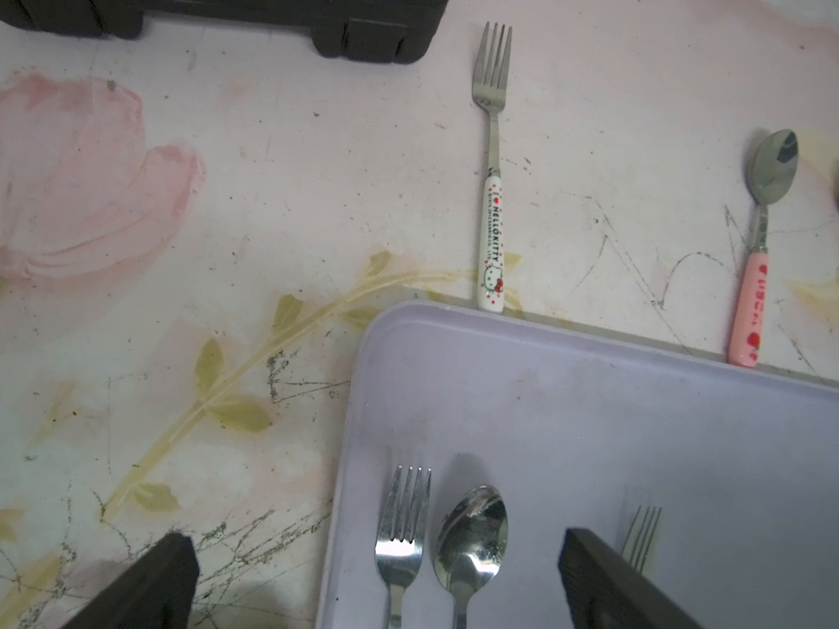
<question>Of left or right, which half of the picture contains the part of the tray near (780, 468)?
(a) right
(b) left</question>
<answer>a</answer>
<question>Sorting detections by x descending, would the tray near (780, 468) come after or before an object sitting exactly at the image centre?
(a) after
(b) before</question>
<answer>b</answer>
